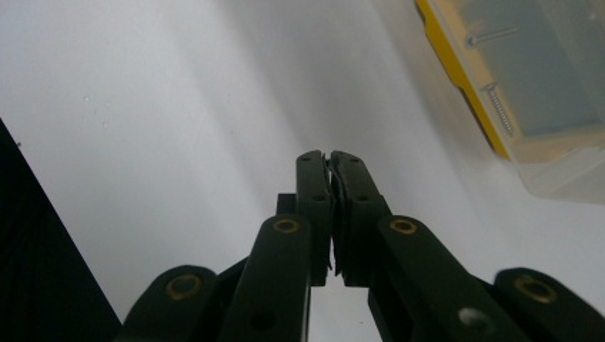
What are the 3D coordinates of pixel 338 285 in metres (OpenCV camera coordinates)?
(0.029, 0.089, 0.241)

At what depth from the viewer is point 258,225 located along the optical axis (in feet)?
0.771

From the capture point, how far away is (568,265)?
26.3 centimetres

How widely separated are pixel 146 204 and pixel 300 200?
18.3 cm

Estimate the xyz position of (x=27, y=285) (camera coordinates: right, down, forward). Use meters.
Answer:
(-0.217, 0.091, 0.244)

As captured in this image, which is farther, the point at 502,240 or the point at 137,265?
the point at 502,240

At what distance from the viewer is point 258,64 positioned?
238mm

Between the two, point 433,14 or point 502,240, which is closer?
point 433,14

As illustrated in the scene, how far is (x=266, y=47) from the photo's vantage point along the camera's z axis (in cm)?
23.8

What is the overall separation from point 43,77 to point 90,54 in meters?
0.035

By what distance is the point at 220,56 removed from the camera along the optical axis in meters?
0.234

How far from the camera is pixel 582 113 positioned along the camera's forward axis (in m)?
0.179

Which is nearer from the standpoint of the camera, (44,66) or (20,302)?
(44,66)

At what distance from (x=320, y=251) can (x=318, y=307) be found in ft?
0.584

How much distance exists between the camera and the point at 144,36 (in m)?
0.227

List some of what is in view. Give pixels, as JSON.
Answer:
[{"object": "pulled-out clear drawer", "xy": [542, 91]}]

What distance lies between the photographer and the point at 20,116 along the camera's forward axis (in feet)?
0.704

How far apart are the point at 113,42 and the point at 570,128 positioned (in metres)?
0.312
